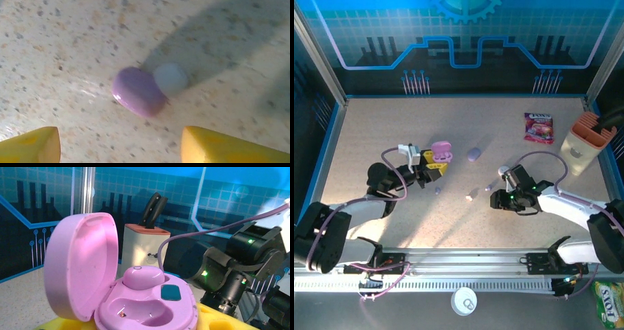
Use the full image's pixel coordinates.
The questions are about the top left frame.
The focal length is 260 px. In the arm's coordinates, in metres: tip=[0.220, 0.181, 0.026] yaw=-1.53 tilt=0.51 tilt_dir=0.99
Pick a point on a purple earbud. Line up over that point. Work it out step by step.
Purple earbud: at (141, 91)
Where the gripper would land: (137, 119)
Gap right in the image ~ 0.004 m
Gap up in the image ~ 0.015 m
Image right, in the arm's axes = (cos(yaw), sin(yaw)) = (cos(-1.53), sin(-1.53)) = (0.041, -0.999)
Image up, in the arm's axes = (-sin(yaw), cos(yaw)) = (0.999, 0.041)
Move = gap right * image right + gap up * image up = 0.004 * (0.041, -0.999) + 0.015 * (0.999, 0.041) = (0.015, -0.003) m
Goal = tip + move = (0.220, 0.181) + (0.015, -0.003) = (0.235, 0.178) m
Length of the move = sqrt(0.015**2 + (-0.003)**2) = 0.015 m
Lined up already (within 0.02 m)? 0.015 < 0.02, so yes
